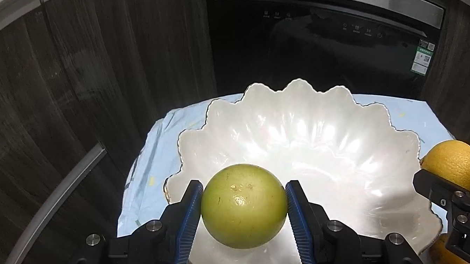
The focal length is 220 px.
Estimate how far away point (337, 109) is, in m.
0.275
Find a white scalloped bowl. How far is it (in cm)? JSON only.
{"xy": [316, 131], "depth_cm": 28.2}
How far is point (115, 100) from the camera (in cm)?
39.6
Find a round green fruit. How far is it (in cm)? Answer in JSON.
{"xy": [244, 206], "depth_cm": 9.2}
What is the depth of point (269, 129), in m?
0.278
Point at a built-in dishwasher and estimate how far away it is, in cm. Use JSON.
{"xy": [323, 40], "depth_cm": 44.2}
